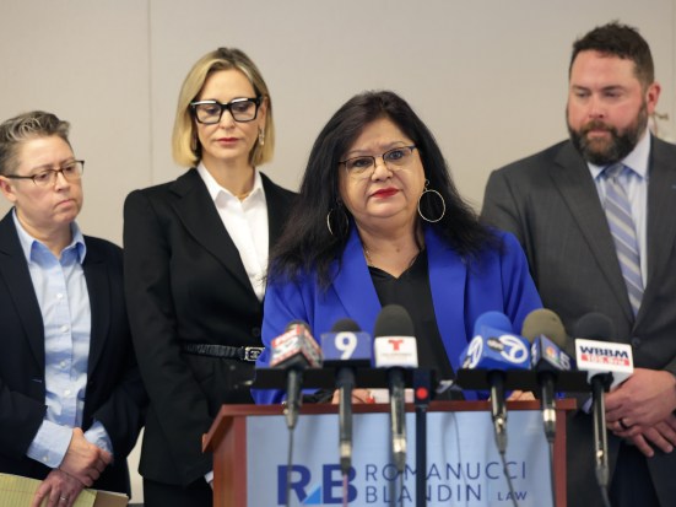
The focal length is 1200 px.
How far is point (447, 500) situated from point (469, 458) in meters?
0.09

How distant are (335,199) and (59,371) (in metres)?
1.10

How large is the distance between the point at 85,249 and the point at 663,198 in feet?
6.14

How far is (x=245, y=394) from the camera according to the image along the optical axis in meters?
3.66

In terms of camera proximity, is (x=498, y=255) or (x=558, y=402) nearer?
(x=558, y=402)

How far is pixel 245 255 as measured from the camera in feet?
12.7

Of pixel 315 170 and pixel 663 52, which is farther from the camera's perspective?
pixel 663 52

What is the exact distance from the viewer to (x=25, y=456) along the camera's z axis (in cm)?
368

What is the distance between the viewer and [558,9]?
5.58 m

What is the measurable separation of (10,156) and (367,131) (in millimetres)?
1310

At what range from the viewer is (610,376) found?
2339mm

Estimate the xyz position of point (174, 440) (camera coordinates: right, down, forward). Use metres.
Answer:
(-0.49, 0.56, 3.57)

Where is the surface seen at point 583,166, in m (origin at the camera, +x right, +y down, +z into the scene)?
(0.80, -0.28, 3.91)

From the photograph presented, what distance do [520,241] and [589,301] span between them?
1.02 ft

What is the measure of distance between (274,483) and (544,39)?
3724 mm

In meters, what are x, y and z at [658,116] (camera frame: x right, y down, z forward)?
(1.45, -0.62, 5.42)

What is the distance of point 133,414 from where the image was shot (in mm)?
3812

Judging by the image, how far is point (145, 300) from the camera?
3696 mm

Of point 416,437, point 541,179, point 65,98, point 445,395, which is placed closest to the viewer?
point 416,437

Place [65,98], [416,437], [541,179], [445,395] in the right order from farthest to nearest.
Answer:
[65,98] → [541,179] → [445,395] → [416,437]

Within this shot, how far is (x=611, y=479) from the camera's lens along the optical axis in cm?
368

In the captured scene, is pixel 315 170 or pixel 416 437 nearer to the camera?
pixel 416 437

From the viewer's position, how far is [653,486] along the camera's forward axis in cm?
366
